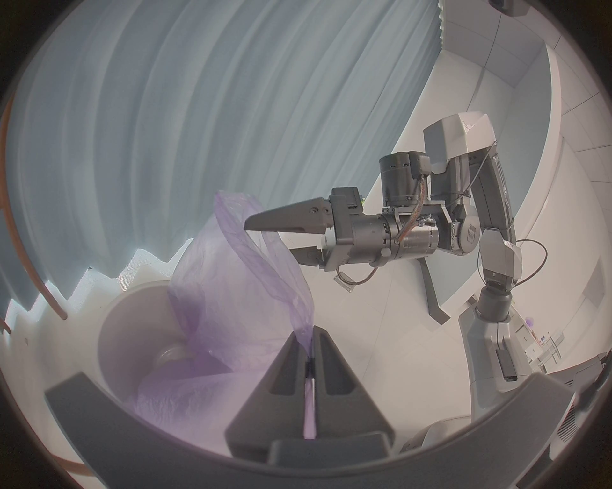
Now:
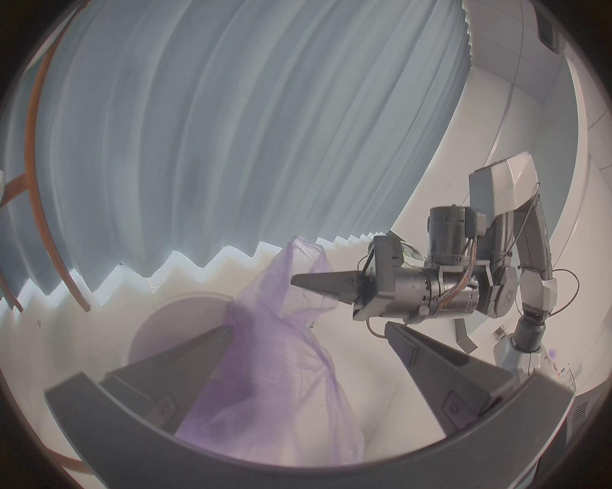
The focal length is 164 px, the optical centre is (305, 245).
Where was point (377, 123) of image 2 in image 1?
[335, 104]
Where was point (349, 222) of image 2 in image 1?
hidden
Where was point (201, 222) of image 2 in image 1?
[159, 216]
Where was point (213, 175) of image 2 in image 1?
[165, 168]
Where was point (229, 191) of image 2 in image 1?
[185, 182]
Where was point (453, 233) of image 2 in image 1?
moved
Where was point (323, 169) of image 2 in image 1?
[280, 153]
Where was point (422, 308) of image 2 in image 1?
moved
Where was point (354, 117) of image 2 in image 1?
[310, 99]
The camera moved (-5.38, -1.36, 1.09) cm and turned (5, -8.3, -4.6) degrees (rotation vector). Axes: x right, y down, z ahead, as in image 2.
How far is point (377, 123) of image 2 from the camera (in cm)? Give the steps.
In image 1: (335, 104)
Lens distortion: too large to triangulate
Depth by eye ≈ 60.4 cm
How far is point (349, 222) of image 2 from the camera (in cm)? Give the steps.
In image 1: hidden, so can't triangulate
Depth by eye ≈ 108.6 cm
